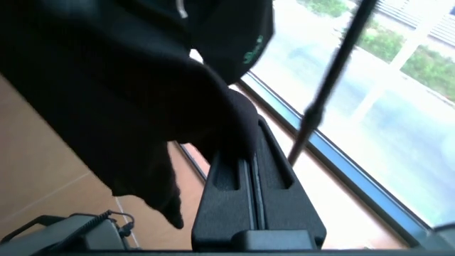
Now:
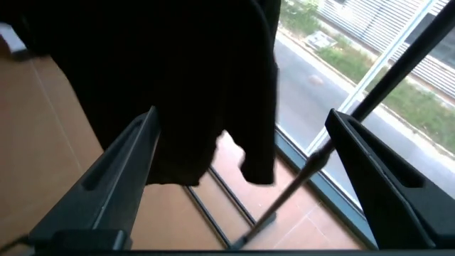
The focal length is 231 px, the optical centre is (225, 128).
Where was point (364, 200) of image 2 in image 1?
on the gripper
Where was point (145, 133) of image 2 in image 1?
on the gripper
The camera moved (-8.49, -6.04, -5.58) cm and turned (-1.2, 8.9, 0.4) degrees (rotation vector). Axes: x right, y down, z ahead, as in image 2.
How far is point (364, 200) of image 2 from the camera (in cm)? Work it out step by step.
In image 1: it moves with the camera, so can't triangulate
Depth ≈ 10.8 cm
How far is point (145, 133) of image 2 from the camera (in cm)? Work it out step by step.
In image 1: it moves with the camera, so can't triangulate
Depth ≈ 12.2 cm
